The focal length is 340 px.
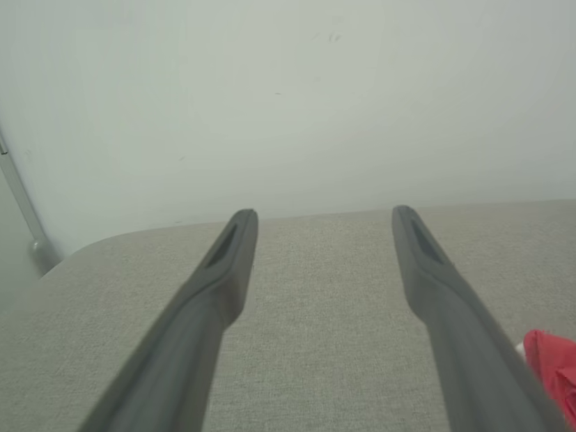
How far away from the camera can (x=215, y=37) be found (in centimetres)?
61.2

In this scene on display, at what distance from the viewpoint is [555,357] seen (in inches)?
8.28

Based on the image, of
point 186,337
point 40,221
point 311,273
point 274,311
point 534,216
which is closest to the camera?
point 186,337

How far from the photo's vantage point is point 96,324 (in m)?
0.37

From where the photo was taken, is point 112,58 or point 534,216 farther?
point 112,58

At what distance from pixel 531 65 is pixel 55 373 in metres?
0.81

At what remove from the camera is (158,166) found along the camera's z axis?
0.75 m

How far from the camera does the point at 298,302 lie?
0.35m

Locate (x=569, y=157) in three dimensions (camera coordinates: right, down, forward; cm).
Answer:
(60.1, -12.3, 63.7)

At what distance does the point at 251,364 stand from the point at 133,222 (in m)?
0.63

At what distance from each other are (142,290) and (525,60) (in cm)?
72.8

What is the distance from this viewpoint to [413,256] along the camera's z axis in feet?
0.27

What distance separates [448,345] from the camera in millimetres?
66

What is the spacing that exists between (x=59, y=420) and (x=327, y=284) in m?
0.24

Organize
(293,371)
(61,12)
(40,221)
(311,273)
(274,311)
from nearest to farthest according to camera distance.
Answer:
(293,371)
(274,311)
(311,273)
(61,12)
(40,221)

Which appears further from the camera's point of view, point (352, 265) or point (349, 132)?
point (349, 132)

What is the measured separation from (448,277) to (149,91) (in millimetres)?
713

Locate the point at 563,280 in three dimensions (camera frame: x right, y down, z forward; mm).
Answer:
(281, 68, 313)

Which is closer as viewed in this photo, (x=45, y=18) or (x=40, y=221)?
(x=45, y=18)

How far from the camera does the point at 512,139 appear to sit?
2.072 ft

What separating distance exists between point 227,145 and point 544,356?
2.043 ft

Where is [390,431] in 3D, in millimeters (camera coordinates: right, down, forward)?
(68, 144, 227)

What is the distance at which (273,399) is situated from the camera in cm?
26.1
